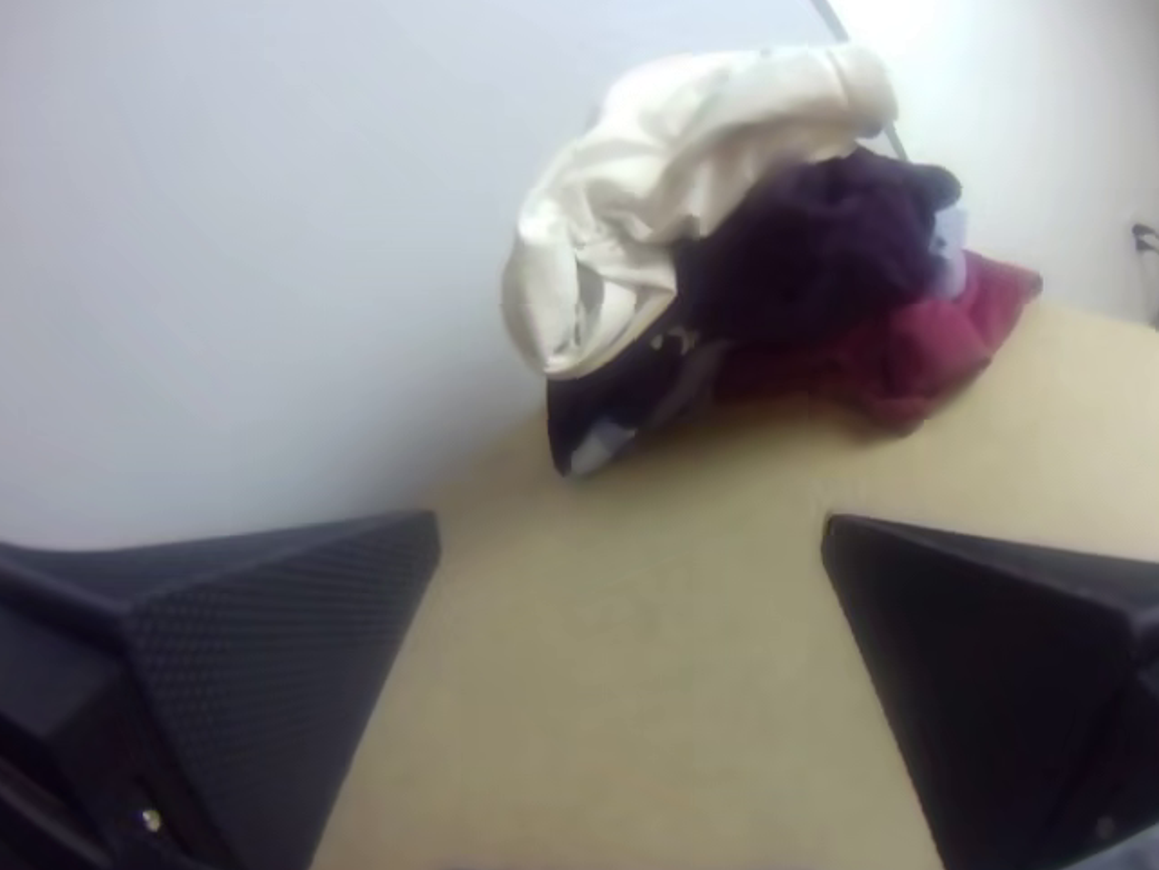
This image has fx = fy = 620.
<question>Tell me the distance from the viewpoint to the cloth at column 722, row 118.</question>
<answer>0.260 m from the camera.</answer>
<question>Tell me the distance from the viewpoint to the fabric at column 812, row 263.</question>
<answer>0.264 m from the camera.</answer>
<question>For a 0.06 m opening, is the fabric at column 812, row 263 narrow enough?</question>
<answer>no</answer>
